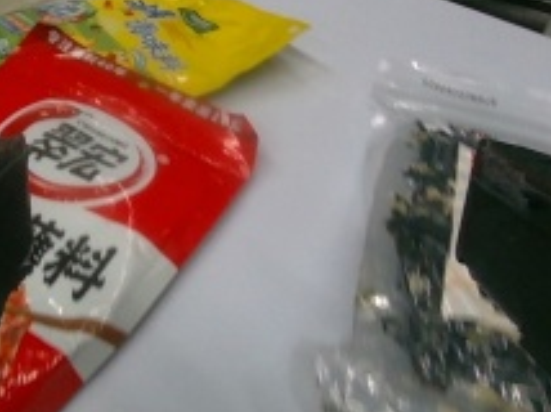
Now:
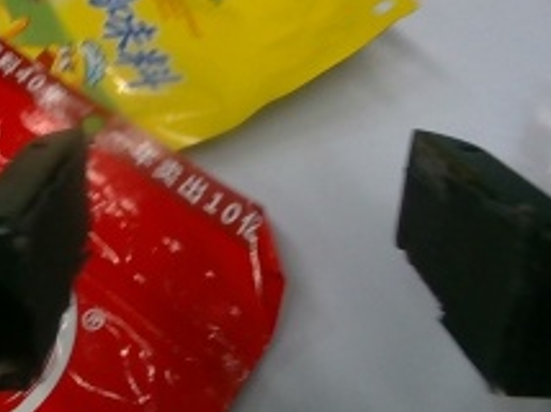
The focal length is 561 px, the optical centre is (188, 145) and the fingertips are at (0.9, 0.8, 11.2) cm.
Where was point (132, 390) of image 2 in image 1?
[185, 183]
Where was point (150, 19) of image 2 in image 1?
[165, 40]
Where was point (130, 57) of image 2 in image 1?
[158, 57]
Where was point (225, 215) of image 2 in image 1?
[223, 121]
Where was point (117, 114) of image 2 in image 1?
[156, 81]
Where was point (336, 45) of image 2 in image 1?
[268, 49]
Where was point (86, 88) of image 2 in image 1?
[137, 69]
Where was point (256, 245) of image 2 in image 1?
[242, 132]
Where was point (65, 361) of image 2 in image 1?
[151, 172]
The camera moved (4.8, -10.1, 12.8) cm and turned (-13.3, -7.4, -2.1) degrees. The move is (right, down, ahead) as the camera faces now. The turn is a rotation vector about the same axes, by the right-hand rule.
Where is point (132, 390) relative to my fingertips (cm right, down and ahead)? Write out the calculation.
In image 1: (185, 183)
Lens distortion: small
Without the rotation = (185, 183) rotated by (13.3, 7.4, 2.1) degrees = (260, 53)
Parallax in y = 53 - 390 = -337 px
Pixels from centre = 53 - 145 = -92 px
Depth = (focal length * move down - pixels from centre * move ahead) / parallax = (561 * (-10.1) - (-92) * 12.8) / (-337) = (-5666.1 - (-1177.6)) / (-337) = -4488.5 / (-337) = 13.3 cm
Right of the camera = (x - centre x) * depth / focal length = (132 - 188) * 13.3 / 561 = -1.3 cm
Down from the camera = (y - centre y) * depth / focal length = (390 - 145) * 13.3 / 561 = 5.8 cm
From the fingertips = (right, down, depth) - fingertips = (-1.3, 5.8, 13.3) - (0.9, 0.8, 11.2) = (-2.2, 5.0, 2.1) cm
Between the fingers? no
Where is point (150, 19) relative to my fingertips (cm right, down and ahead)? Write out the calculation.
In image 1: (165, 40)
Lens distortion: small
Without the rotation = (165, 40) rotated by (13.3, 7.4, 2.1) degrees = (246, -104)
Parallax in y = -104 - 19 = -123 px
Pixels from centre = -104 - 145 = -249 px
Depth = (focal length * move down - pixels from centre * move ahead) / parallax = (561 * (-10.1) - (-249) * 12.8) / (-123) = (-5666.1 - (-3187.2)) / (-123) = -2478.9 / (-123) = 20.2 cm
Right of the camera = (x - centre x) * depth / focal length = (150 - 188) * 20.2 / 561 = -1.4 cm
Down from the camera = (y - centre y) * depth / focal length = (19 - 145) * 20.2 / 561 = -4.5 cm
From the fingertips = (right, down, depth) - fingertips = (-1.4, -4.5, 20.2) - (0.9, 0.8, 11.2) = (-2.3, -5.3, 9.0) cm
Between the fingers? no
